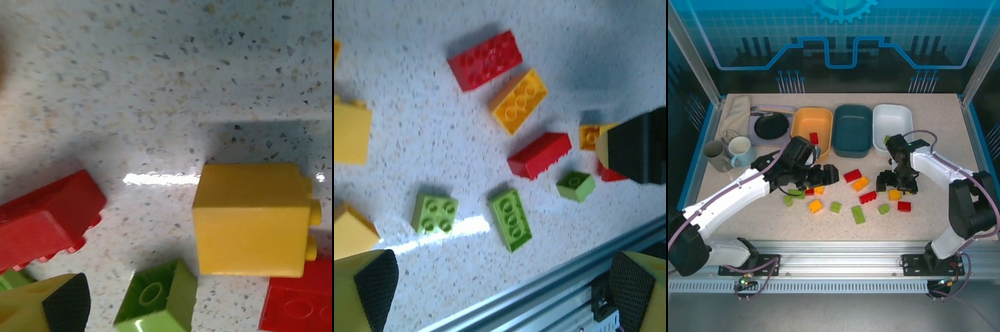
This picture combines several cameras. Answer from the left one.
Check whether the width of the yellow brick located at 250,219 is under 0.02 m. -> no
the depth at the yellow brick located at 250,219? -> 0.097 m
